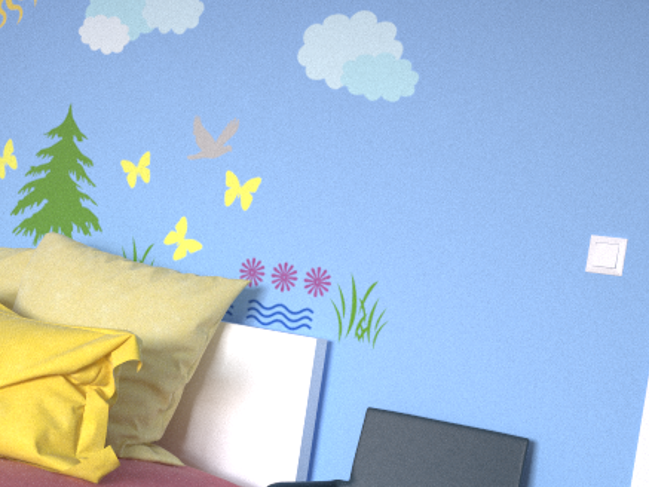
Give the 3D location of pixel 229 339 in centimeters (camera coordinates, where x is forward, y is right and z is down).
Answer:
(324, -24, 24)

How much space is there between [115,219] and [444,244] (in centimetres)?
99

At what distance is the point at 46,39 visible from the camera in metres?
3.75

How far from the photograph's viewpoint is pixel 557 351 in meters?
2.90

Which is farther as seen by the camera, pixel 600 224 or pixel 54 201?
pixel 54 201

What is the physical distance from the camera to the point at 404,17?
3.18 meters

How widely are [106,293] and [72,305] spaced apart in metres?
0.09

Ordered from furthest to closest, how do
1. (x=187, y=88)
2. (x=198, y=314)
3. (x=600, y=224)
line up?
1. (x=187, y=88)
2. (x=198, y=314)
3. (x=600, y=224)

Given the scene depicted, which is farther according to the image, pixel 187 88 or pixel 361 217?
pixel 187 88

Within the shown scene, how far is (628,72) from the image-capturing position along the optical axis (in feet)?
9.48

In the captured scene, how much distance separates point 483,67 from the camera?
3.06m

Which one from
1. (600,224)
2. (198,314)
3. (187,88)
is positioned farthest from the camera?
(187,88)

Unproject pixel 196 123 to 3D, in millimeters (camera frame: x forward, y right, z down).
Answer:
(3456, -335, -311)

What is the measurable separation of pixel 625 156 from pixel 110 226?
1414mm

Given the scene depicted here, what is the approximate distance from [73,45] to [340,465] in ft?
4.70

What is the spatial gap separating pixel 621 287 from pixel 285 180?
35.1 inches

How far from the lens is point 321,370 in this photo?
315 centimetres

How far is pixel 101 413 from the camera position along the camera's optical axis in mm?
2802

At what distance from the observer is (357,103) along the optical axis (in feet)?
10.6

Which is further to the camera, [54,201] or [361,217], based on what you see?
[54,201]

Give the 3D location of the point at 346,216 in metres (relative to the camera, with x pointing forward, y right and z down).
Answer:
(3.20, 0.05, -0.06)

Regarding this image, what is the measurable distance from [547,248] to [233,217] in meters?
0.84

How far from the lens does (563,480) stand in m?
2.87
